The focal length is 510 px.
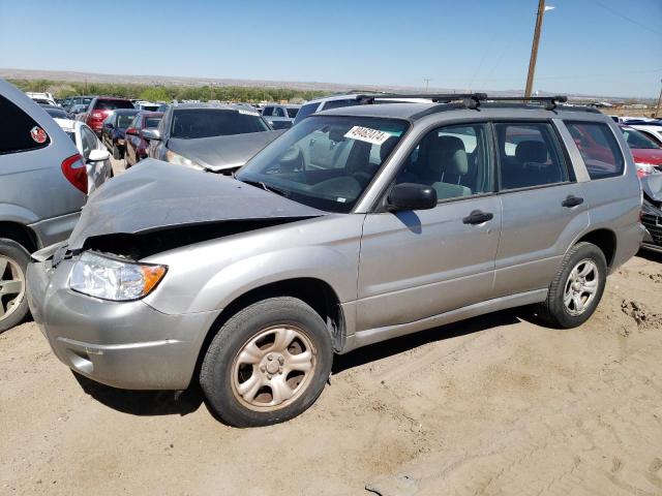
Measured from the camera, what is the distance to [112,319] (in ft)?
8.14

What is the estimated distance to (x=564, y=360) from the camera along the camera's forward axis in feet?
13.0

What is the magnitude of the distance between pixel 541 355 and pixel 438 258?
54.2 inches

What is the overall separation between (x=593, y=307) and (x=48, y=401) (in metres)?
4.34

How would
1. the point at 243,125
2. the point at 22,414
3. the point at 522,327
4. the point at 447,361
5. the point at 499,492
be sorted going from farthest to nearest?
the point at 243,125 > the point at 522,327 > the point at 447,361 > the point at 22,414 > the point at 499,492

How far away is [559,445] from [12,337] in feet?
12.7

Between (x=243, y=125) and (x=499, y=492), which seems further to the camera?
(x=243, y=125)

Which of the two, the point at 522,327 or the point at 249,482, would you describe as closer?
the point at 249,482

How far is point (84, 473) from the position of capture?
8.41ft

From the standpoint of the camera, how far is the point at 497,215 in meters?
3.60

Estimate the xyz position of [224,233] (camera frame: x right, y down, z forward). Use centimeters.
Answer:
(-56, -8, 272)

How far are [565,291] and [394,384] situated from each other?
1.84 meters

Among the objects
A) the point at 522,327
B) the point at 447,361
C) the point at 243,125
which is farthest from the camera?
the point at 243,125

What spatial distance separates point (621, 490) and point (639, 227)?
289 centimetres

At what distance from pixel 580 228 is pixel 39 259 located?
12.9 ft

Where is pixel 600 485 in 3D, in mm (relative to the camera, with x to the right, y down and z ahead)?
(1378, 1214, 2629)

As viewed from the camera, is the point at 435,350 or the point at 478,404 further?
the point at 435,350

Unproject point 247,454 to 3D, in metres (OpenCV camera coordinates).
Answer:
(-0.44, 1.10, 2.73)

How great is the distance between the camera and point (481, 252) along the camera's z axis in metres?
3.57

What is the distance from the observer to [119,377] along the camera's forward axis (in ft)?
8.49

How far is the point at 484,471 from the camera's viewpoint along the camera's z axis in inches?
106

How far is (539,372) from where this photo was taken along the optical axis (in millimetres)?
3748

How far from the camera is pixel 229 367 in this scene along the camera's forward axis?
8.95ft
